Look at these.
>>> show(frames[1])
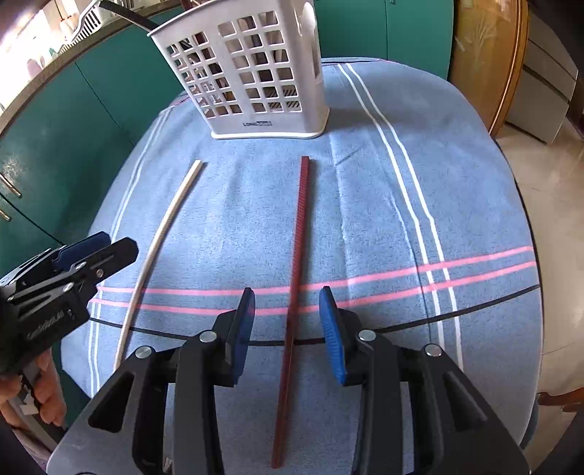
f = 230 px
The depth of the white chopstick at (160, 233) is 7.4in.
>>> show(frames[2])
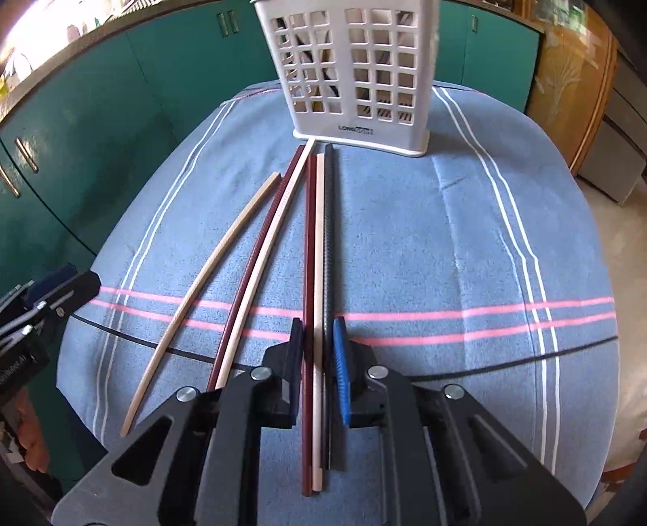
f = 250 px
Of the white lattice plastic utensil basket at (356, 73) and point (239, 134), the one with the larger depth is point (239, 134).
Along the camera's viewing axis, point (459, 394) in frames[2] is 2.5in out.
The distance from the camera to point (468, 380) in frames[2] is 4.1in.
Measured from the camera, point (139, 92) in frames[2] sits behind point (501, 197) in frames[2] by 7.9in.
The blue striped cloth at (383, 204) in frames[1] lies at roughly 6.3in from the camera.
